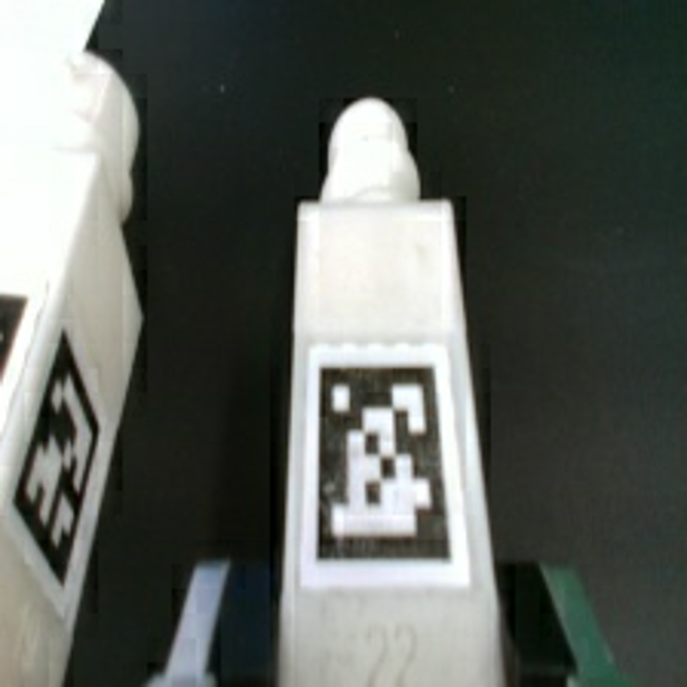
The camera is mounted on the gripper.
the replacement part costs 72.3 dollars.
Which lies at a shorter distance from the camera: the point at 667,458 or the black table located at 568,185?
the point at 667,458
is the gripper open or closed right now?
partly open
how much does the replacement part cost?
72.3 dollars
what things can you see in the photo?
two white parts with rounded ends and black and white square-patterned markers, a dark surface, and the tips of the gripper's fingers.
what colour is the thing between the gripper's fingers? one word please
white
